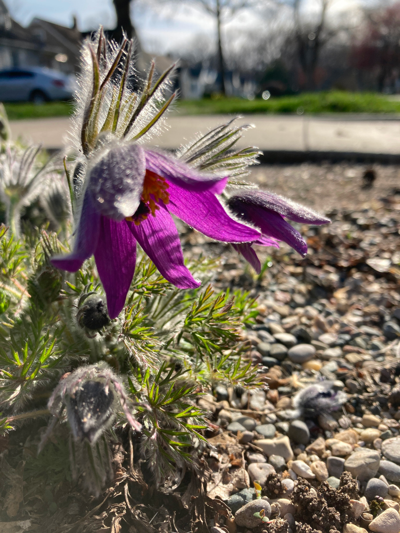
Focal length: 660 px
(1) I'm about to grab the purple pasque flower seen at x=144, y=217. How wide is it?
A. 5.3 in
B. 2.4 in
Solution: B
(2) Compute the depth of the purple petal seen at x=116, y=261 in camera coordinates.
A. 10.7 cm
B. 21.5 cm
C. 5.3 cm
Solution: B
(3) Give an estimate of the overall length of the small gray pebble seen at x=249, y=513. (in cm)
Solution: 1.4 cm
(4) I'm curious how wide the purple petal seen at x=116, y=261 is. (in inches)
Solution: 0.5 in
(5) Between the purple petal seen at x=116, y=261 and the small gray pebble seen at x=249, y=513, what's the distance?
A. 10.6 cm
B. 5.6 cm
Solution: A
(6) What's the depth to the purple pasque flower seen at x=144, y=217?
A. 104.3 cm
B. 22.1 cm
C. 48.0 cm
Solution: B
